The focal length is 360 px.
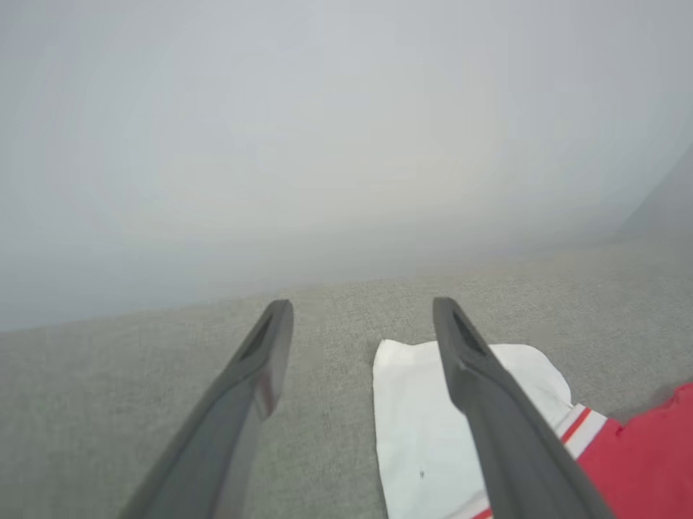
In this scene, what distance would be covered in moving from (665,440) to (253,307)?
330mm

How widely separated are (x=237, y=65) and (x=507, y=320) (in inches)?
12.73

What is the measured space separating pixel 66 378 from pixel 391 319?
238 mm

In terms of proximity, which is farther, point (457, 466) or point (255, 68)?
point (255, 68)

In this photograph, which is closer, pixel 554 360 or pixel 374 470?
pixel 374 470

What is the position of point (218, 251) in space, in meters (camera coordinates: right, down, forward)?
(-0.155, -0.010, 0.439)

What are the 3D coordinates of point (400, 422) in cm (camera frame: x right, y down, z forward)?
(3.6, 10.8, 23.5)

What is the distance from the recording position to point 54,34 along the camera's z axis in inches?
10.25

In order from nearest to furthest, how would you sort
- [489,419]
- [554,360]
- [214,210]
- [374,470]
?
[489,419] → [374,470] → [554,360] → [214,210]

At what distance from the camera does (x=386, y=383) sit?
0.257m

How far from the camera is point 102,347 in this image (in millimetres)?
269

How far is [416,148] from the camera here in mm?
389

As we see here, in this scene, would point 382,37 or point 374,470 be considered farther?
point 382,37

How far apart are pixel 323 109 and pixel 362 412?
10.51 inches

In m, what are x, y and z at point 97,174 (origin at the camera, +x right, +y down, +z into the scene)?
(-0.239, -0.083, 0.347)

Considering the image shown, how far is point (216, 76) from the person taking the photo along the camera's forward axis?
30.0 centimetres

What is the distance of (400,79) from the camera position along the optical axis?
33.0 cm

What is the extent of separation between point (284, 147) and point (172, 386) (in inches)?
9.20

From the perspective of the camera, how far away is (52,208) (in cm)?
36.5

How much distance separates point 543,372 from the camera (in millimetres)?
272

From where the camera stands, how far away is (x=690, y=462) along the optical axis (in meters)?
0.225

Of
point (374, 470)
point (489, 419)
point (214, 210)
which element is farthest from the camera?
point (214, 210)

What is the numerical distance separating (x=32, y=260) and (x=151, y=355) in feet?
0.853
